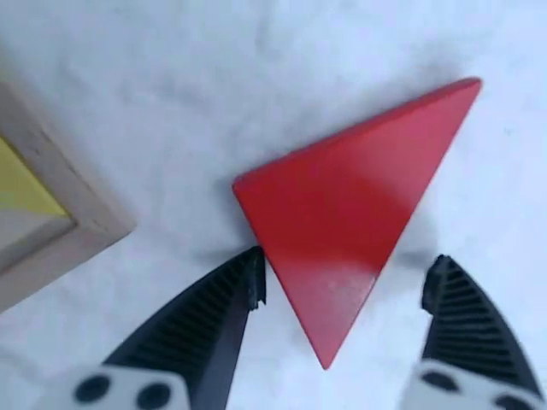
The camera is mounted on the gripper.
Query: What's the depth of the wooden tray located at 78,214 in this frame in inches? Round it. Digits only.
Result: 5
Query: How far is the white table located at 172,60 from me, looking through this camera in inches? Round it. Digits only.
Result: 4
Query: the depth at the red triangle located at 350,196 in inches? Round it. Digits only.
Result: 4
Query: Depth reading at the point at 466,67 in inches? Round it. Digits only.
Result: 4
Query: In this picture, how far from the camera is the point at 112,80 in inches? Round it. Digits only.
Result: 4
